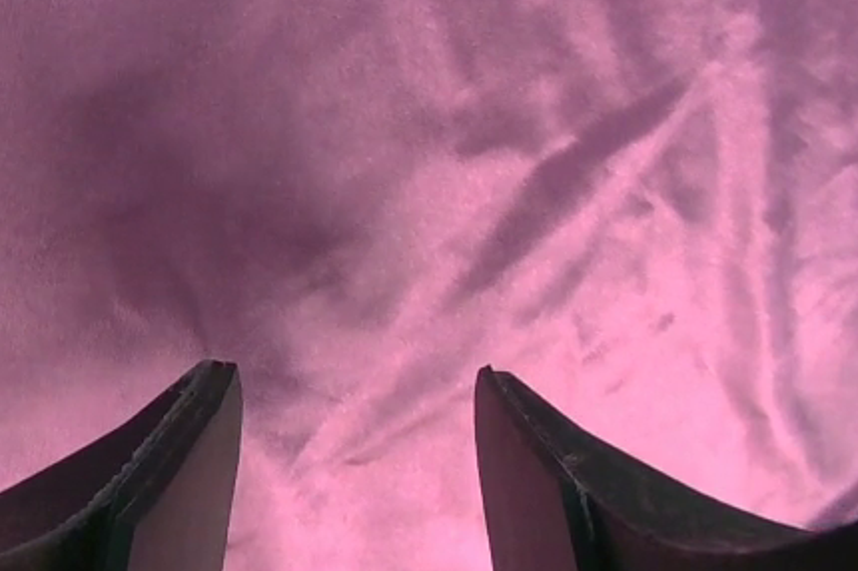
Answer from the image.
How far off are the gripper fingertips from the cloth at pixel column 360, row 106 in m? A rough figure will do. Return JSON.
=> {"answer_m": 0.06}
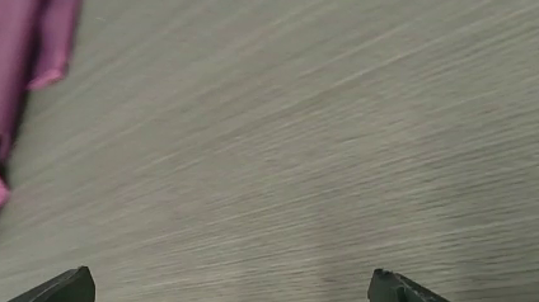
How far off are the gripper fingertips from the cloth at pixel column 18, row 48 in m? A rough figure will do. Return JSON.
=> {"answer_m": 0.45}
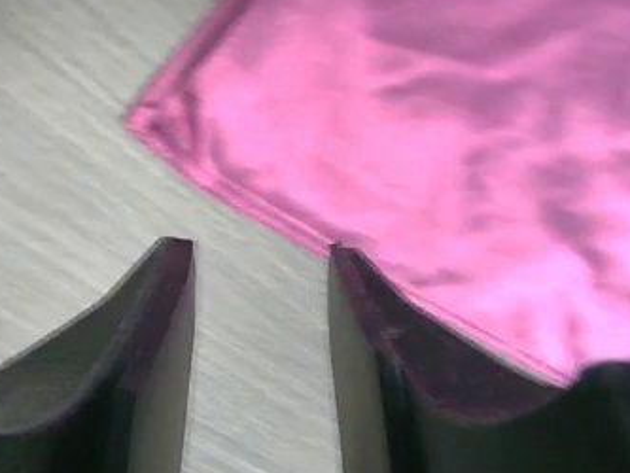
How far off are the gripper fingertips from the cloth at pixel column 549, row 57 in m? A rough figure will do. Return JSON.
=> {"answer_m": 0.13}
